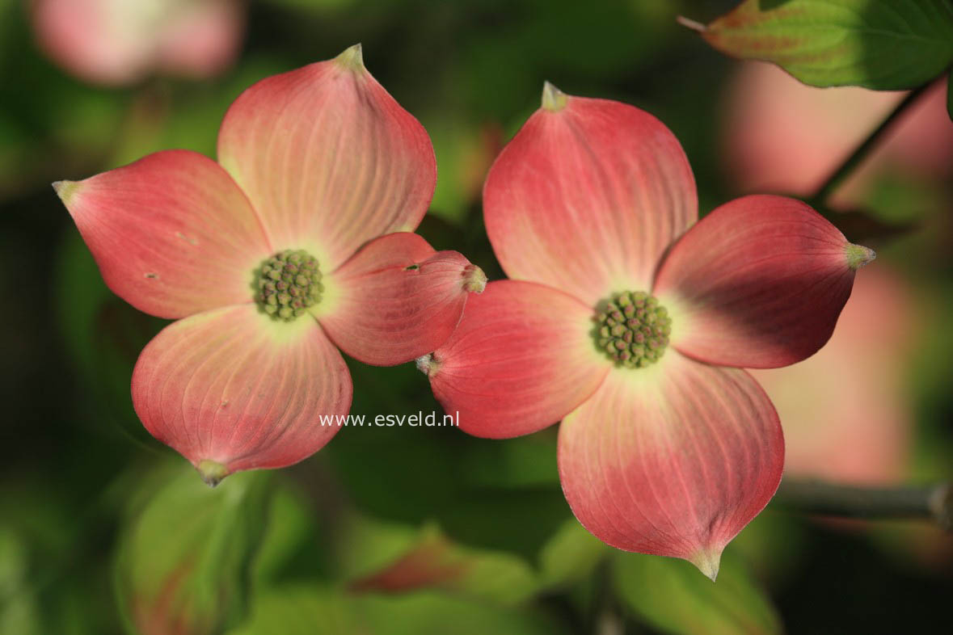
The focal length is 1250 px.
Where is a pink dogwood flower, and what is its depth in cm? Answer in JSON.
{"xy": [639, 327], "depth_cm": 20.9}
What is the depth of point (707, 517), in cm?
19.4
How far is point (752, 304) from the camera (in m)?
0.20
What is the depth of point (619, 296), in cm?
21.4
